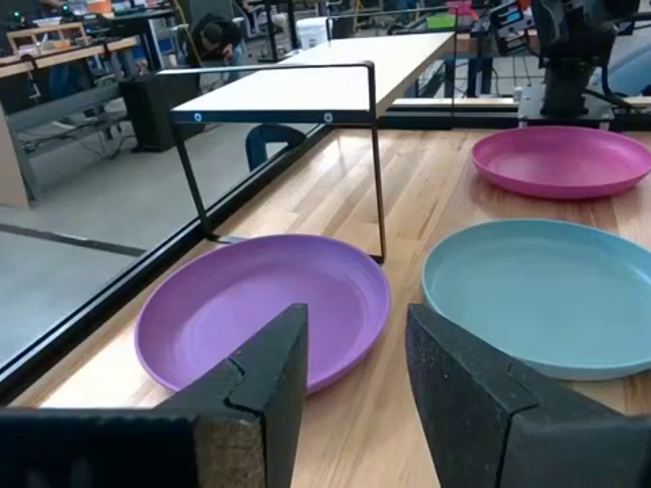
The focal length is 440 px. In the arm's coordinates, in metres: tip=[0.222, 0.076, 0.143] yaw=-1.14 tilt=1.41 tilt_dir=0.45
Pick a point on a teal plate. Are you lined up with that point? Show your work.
Teal plate: at (556, 290)
Going straight down, the gripper lands: below the image
Offset right in the image ≈ 0.158 m
Offset up in the image ≈ 0.202 m
Image right, in the arm's axes = (cos(yaw), sin(yaw)) = (cos(-1.14), sin(-1.14)) = (0.418, -0.909)
Image up, in the arm's axes = (-sin(yaw), cos(yaw)) = (0.909, 0.418)
Move = offset right * image right + offset up * image up = 0.158 * (0.418, -0.909) + 0.202 * (0.909, 0.418) = (0.250, -0.059) m
New position = tip + move = (0.222, 0.076) + (0.250, -0.059) = (0.472, 0.017) m
Distance to move = sqrt(0.250^2 + (-0.059)^2) = 0.257 m
Lined up (within 0.02 m)? 0.257 >= 0.02, so no
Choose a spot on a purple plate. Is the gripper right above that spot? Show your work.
Purple plate: at (209, 307)
Going straight down, the gripper lands: below the image
Offset right in the image ≈ -0.128 m
Offset up in the image ≈ 0.218 m
Image right, in the arm's axes = (cos(yaw), sin(yaw)) = (cos(-1.14), sin(-1.14)) = (0.418, -0.909)
Image up, in the arm's axes = (-sin(yaw), cos(yaw)) = (0.909, 0.418)
Move = offset right * image right + offset up * image up = -0.128 * (0.418, -0.909) + 0.218 * (0.909, 0.418) = (0.145, 0.207) m
New position = tip + move = (0.222, 0.076) + (0.145, 0.207) = (0.367, 0.283) m
Distance to move = sqrt(0.145^2 + 0.207^2) = 0.253 m
Lined up (within 0.02 m)? 0.253 >= 0.02, so no
